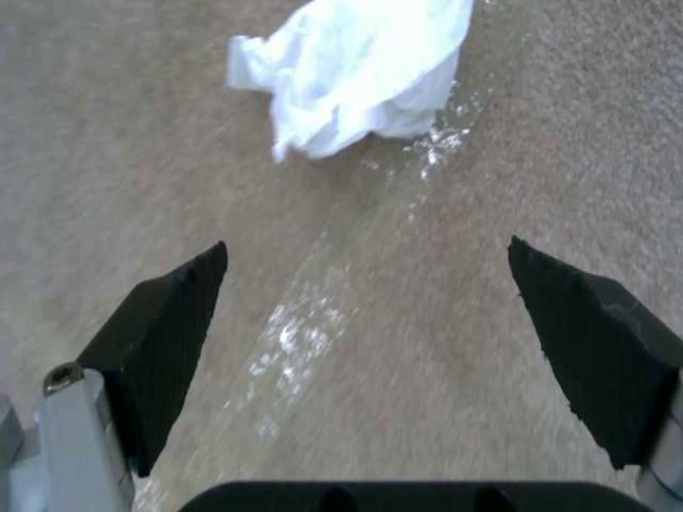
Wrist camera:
[request] 400 mm: is the spot at (60, 92) farther than that from the camera? (Y/N)
[reply] N.
[request] what's the real distance the spot at (62, 214) to the spot at (60, 92)
In millimetres, please.
[reply] Roughly 59 mm.
[request] If I'm looking through this camera, how far away is the spot at (62, 214)? In millimetres, please.
[reply] Roughly 230 mm.
[request] Judge whether the spot at (343, 202) lies more than 110 mm away from the camera. (Y/N)
[reply] Y.
[request] Tell me if the spot at (148, 116) is nearer to the camera than 130 mm. (Y/N)
[reply] N.
[request] Tell me how far into the scene the spot at (232, 226) sits, measured from the camera. In millimetres, please.
[reply] Roughly 213 mm.
[request] Along the viewing direction, how far away is the spot at (37, 275)? In millimetres, please.
[reply] Roughly 238 mm.
